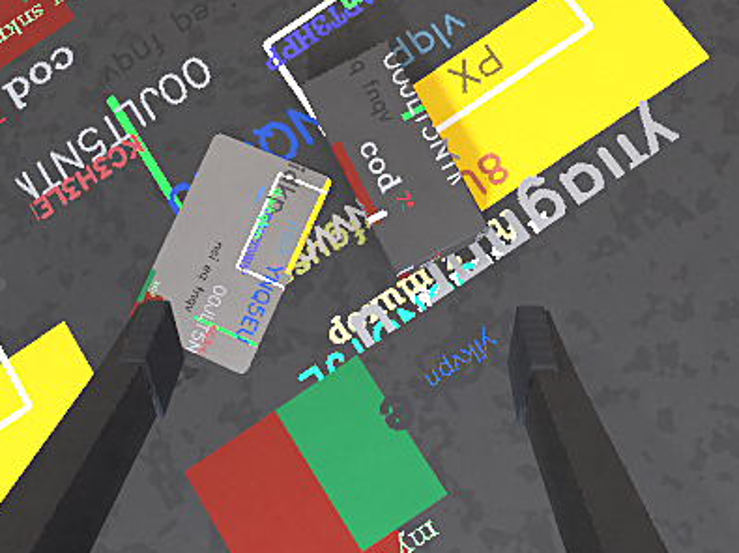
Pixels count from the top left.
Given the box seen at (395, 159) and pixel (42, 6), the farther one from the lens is pixel (42, 6).
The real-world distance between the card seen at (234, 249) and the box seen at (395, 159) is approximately 7.6 centimeters.
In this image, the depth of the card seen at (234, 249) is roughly 26.6 centimeters.
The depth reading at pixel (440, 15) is 26.9 centimeters.
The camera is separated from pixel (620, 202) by 25.1 centimeters.
